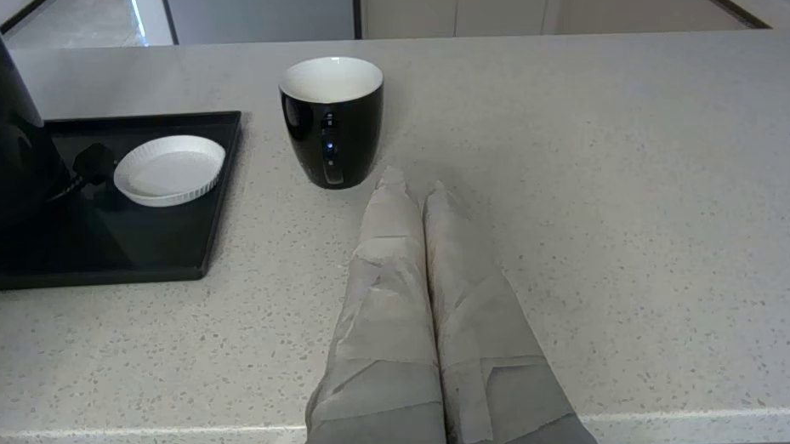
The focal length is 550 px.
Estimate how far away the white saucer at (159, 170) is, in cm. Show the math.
Real size ≈ 9.7 cm
Edges: (114, 170), (219, 170)
Size in the image = 219 − 114 = 105 px
Distance from the camera = focal length × real size ÷ size in the image = 550 × 9.7 ÷ 105 = 50.8 cm
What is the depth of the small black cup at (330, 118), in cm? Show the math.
Real size ≈ 12.2 cm
Edges: (330, 57), (330, 188)
Size in the image = 188 − 57 = 131 px
Distance from the camera = focal length × real size ÷ size in the image = 550 × 12.2 ÷ 131 = 51.2 cm
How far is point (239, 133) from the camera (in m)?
0.578
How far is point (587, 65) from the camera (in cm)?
69.4
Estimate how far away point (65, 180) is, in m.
0.507
